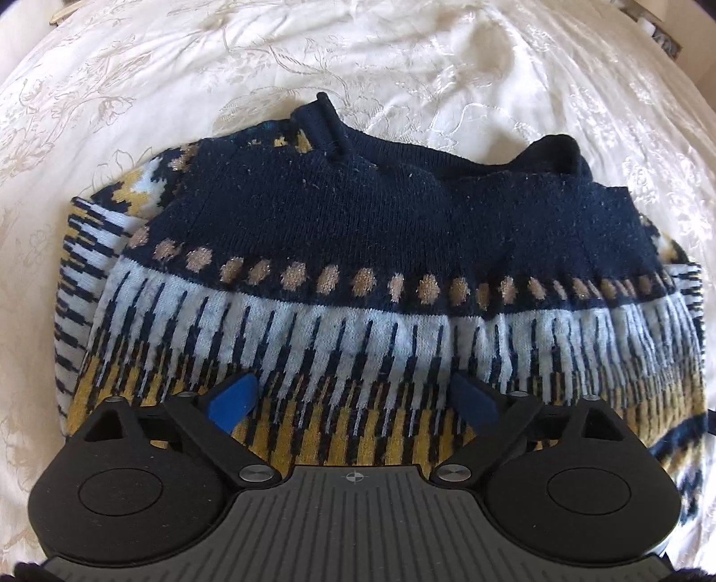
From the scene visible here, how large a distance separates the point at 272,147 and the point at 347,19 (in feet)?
0.709

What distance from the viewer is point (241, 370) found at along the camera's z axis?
12.7 cm

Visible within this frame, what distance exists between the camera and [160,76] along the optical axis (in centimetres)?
19.1

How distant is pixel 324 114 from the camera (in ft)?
0.558

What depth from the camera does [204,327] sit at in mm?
129

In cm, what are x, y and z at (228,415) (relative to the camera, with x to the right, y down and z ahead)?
(-4.2, 3.9, 10.1)

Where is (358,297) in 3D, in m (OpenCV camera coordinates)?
(0.002, 0.000, 0.136)

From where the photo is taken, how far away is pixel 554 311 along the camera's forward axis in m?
0.140

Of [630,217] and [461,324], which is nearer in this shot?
[461,324]

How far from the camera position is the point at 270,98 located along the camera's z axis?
18.6 cm

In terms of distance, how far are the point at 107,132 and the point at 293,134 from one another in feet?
0.482

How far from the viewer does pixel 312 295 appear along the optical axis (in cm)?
13.5

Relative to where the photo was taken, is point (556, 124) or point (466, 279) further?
point (556, 124)

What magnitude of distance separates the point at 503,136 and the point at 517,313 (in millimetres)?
135

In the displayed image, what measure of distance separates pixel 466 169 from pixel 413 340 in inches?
4.50

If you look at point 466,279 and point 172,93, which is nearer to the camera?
point 466,279

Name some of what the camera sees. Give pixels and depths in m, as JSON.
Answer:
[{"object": "sweater", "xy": [358, 278], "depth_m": 0.139}, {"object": "cream bedspread", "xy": [134, 90], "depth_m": 0.184}]

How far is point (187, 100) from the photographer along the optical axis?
0.591 feet
